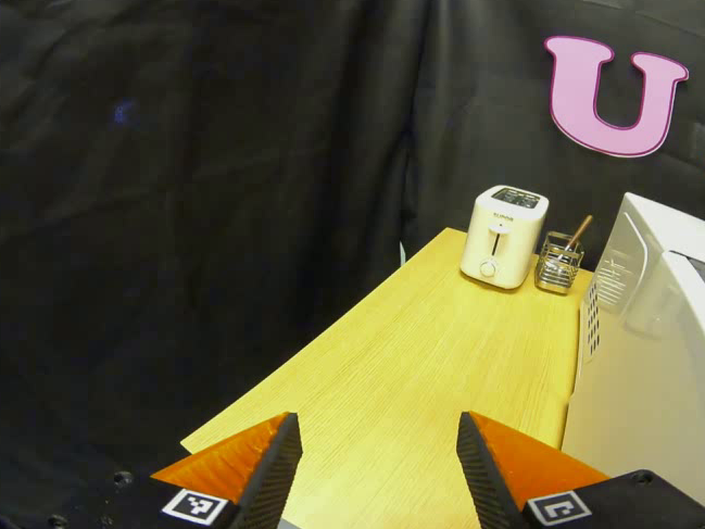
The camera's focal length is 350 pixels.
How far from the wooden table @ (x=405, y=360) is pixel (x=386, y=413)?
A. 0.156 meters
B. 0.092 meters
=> B
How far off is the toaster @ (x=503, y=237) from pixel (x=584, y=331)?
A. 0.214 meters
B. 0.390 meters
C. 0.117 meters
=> A
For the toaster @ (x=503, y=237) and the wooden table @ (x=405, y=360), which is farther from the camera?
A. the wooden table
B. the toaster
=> B
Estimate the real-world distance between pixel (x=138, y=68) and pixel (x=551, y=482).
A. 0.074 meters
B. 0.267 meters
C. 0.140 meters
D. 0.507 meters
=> D
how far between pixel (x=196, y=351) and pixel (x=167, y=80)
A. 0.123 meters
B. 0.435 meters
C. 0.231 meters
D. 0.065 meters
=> B
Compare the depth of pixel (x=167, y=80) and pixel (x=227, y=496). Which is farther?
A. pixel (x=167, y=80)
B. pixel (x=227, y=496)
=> A
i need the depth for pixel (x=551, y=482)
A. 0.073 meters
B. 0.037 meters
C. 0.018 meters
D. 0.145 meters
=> A
